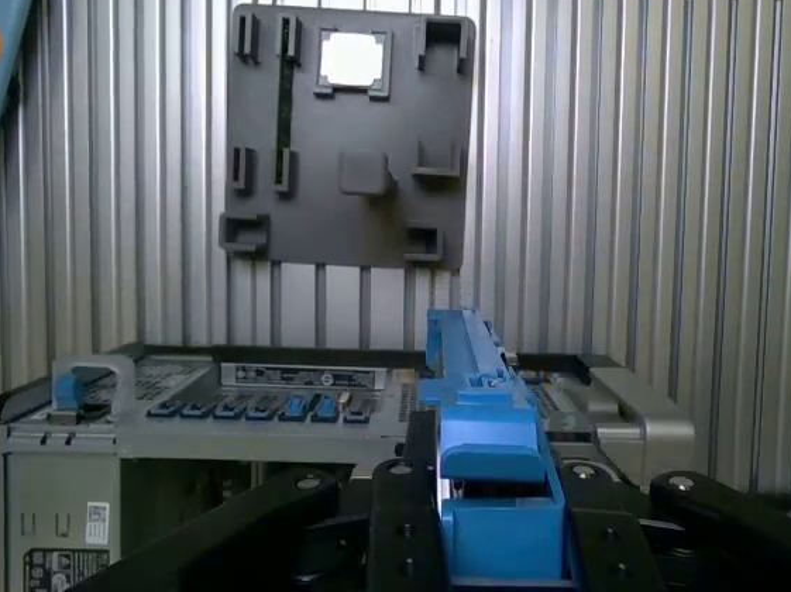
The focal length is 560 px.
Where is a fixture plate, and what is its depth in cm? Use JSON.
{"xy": [348, 182], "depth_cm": 34.1}
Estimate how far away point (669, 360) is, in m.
0.494
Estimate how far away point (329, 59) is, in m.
0.457
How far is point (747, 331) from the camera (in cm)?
49.6
